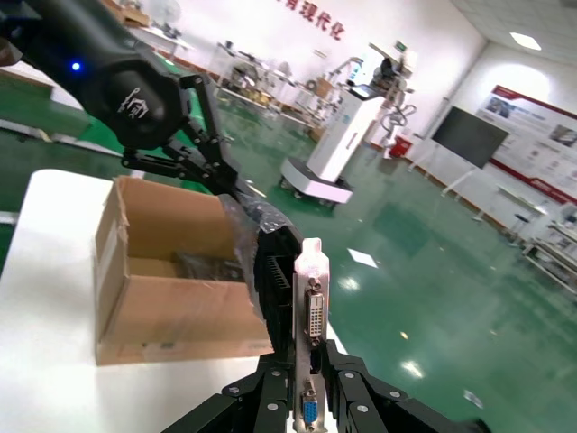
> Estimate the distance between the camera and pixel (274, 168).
about 3.95 meters
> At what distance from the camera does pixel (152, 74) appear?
about 0.29 meters
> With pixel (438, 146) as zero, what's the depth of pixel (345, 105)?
about -3.81 meters
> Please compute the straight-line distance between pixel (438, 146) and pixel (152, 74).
about 7.45 meters
